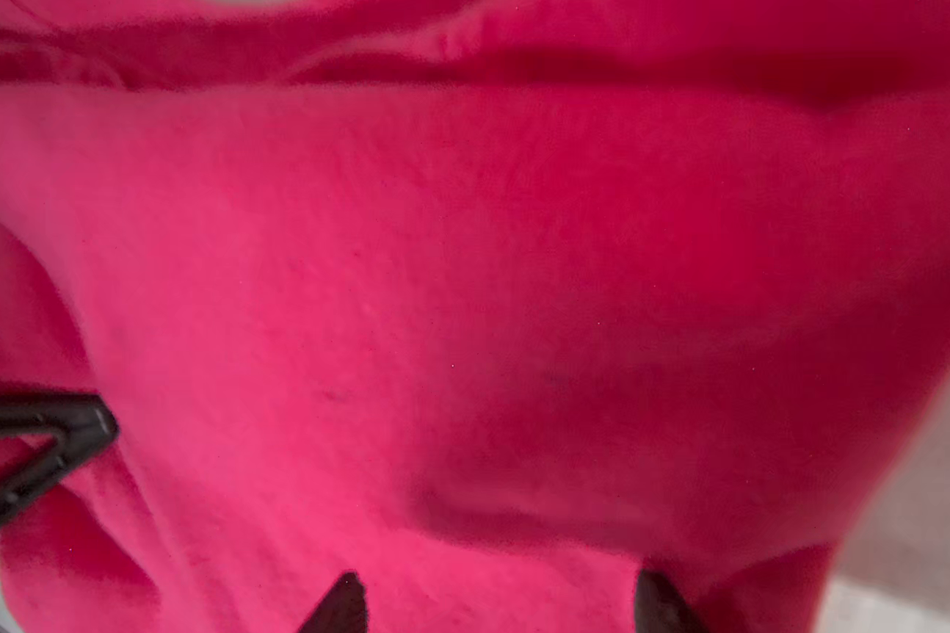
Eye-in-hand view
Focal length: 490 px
Along the gripper's pointing direction, how far is the fingertip plane from the pink cloth near <514, 255> in cm?
~2.2 cm
Where does the pink cloth near <514, 255> sit laterally compared with the fingertips in cm?
right by 0.3 cm
Vertical misalignment, gripper frame, to the pink cloth near <514, 255>: how much and which way in cm?
up by 5.6 cm
